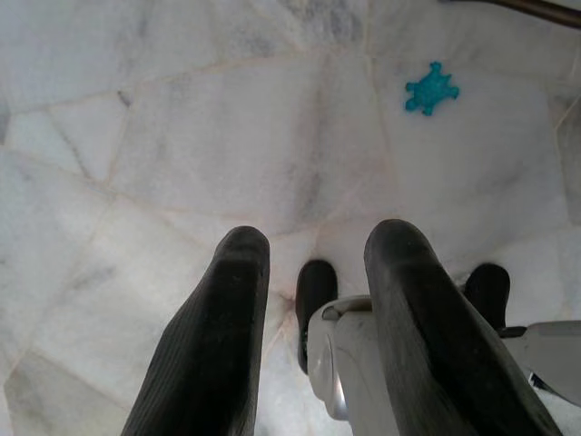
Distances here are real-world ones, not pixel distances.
The spot at pixel column 191, row 143 and the spot at pixel column 519, row 320 are 63.3 centimeters apart.
The spot at pixel column 1, row 35 sits 63.1 centimeters from the camera.
The estimated distance from the spot at pixel column 321, row 272 to the spot at pixel column 428, row 112 is 31.9 centimeters.
In camera coordinates, the spot at pixel column 191, row 143 has a depth of 62.7 centimeters.
Measured point to point, the spot at pixel column 75, row 213 and the spot at pixel column 260, row 39 are 43.3 centimeters apart.
